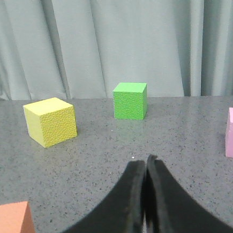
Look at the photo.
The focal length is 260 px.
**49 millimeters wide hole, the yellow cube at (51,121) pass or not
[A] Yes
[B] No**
[B] No

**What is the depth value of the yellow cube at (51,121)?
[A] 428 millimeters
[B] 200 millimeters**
[A] 428 millimeters

